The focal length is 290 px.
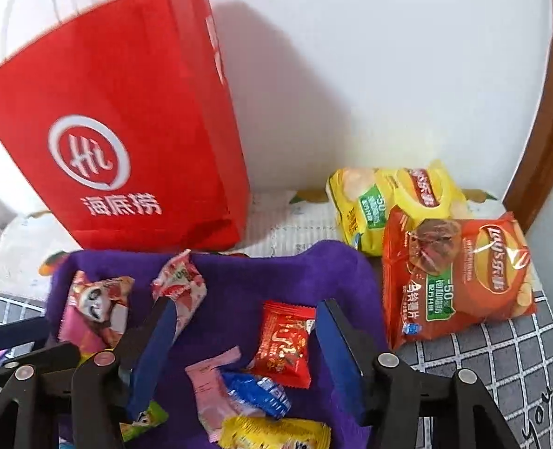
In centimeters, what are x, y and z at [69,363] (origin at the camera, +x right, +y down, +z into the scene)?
(-12.1, 8.4, 12.2)

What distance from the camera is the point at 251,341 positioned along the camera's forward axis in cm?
23.9

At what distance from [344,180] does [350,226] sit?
0.056 m

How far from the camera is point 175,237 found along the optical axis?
28.7cm

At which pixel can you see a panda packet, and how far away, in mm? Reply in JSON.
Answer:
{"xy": [96, 309], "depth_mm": 214}

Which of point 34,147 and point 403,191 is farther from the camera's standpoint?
point 403,191

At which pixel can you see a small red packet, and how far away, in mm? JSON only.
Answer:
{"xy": [286, 344], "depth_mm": 220}

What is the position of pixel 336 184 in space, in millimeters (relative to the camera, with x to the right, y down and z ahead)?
(68, -45, 319)

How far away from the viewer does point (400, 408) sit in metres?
0.057

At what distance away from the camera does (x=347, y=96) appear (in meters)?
0.300

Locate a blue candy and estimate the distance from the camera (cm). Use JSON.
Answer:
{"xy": [258, 392], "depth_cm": 17.5}

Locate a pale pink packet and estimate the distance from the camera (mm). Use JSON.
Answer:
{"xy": [212, 397], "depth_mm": 191}

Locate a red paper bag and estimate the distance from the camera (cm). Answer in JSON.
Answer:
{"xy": [133, 137], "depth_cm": 19.3}

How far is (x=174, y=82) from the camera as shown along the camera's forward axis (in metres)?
0.165

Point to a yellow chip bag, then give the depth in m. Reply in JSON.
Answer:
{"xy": [393, 202], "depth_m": 0.275}

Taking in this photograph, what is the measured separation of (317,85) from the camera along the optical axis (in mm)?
290

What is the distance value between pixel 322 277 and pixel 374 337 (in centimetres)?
7.3

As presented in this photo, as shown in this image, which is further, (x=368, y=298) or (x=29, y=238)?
(x=29, y=238)

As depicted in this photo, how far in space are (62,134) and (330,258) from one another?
0.264m

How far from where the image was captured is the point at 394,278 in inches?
9.08

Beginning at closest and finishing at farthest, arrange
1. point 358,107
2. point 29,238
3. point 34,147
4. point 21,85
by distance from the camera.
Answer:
point 21,85
point 34,147
point 358,107
point 29,238

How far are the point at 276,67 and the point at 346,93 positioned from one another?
84mm

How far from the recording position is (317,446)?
0.159 meters
